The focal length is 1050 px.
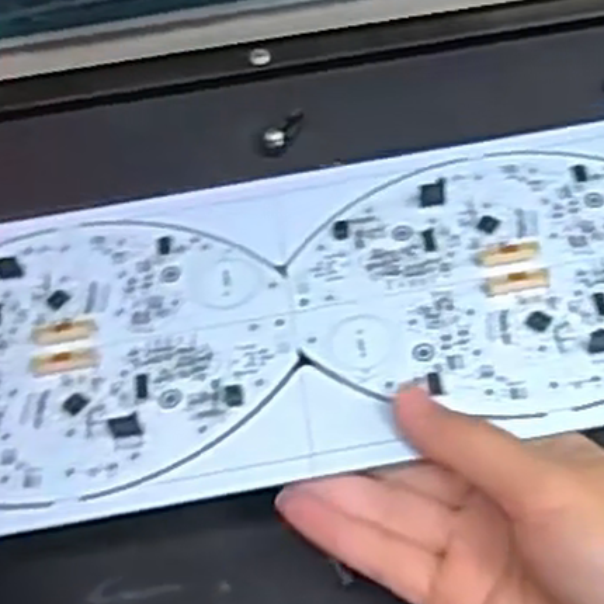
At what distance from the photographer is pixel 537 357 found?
347 mm

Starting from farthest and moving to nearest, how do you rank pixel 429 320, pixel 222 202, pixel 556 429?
pixel 222 202, pixel 429 320, pixel 556 429

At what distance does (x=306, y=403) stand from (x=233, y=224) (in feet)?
0.291

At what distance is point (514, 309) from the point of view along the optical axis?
35.9 cm

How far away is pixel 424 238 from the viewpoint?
386mm

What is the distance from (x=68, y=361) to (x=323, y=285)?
93 mm

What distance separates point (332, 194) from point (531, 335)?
0.324 ft

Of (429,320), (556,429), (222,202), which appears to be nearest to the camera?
(556,429)

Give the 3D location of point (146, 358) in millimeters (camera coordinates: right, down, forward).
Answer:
(-53, 20, 368)

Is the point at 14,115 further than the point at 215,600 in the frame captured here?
Yes

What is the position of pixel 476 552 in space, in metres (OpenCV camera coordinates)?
(0.055, 0.079, 0.326)

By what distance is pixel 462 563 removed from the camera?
12.81 inches

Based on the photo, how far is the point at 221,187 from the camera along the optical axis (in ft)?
1.381

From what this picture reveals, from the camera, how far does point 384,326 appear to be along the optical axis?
0.364 metres

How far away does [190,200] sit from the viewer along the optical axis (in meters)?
0.418

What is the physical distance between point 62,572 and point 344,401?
0.411 feet

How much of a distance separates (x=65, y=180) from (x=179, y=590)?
16.6cm

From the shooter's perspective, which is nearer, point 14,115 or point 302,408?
point 302,408

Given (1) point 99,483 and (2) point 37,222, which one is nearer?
(1) point 99,483

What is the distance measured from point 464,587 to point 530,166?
16.5 cm

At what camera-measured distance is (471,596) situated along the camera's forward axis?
1.049ft

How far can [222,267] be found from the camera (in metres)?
0.390

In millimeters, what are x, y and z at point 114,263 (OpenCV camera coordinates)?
(-69, -14, 399)
